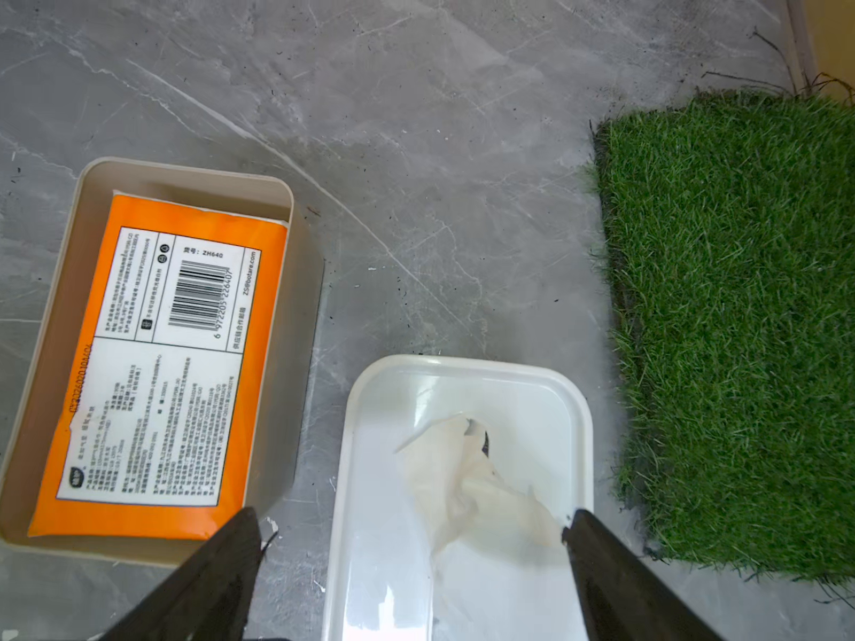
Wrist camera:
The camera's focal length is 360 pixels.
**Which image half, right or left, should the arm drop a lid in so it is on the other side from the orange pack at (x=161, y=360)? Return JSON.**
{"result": "right"}

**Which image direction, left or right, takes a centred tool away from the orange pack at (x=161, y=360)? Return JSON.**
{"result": "right"}

